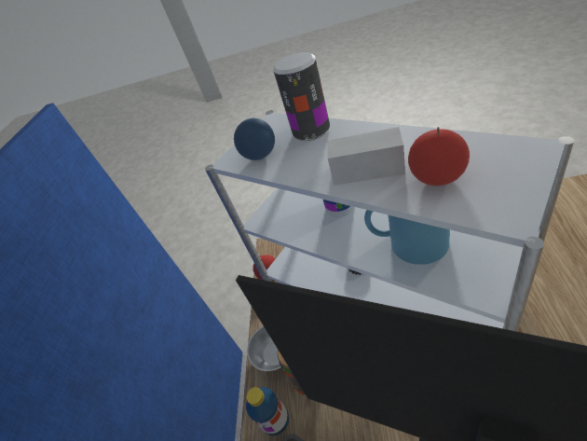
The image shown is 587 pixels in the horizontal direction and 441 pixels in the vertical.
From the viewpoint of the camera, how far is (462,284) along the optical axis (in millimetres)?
522

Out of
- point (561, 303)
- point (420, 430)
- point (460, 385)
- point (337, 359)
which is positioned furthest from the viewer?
point (561, 303)

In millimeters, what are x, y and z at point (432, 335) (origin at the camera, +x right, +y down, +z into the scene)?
(135, 111, 355)

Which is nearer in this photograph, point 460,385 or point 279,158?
point 460,385

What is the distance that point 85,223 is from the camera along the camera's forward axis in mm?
883

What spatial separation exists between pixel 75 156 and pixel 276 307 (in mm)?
730

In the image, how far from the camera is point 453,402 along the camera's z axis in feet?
1.47

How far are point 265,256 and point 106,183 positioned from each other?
472 millimetres

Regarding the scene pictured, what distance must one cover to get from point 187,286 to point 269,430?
2.322 ft

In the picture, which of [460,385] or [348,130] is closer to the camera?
[460,385]

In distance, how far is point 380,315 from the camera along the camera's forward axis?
0.37 m

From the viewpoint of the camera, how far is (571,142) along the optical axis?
1.483 ft

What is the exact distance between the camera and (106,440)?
815 millimetres

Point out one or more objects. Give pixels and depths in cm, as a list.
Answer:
- bottle (266,410): 68.0 cm
- can (302,95): 55.3 cm
- block (366,156): 47.4 cm
- ball (253,139): 56.1 cm

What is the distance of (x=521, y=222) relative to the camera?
0.39 metres

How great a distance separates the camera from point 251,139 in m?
0.56

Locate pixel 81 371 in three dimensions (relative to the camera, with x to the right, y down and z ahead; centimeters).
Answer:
(-45.5, 32.4, 78.5)

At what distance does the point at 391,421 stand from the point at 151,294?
773mm
